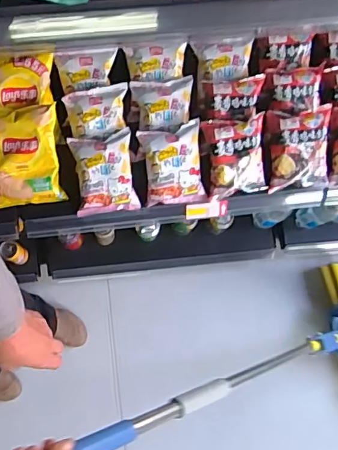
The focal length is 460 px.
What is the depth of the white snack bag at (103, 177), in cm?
102.1
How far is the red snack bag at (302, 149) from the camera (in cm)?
101.3
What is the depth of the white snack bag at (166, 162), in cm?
102.2
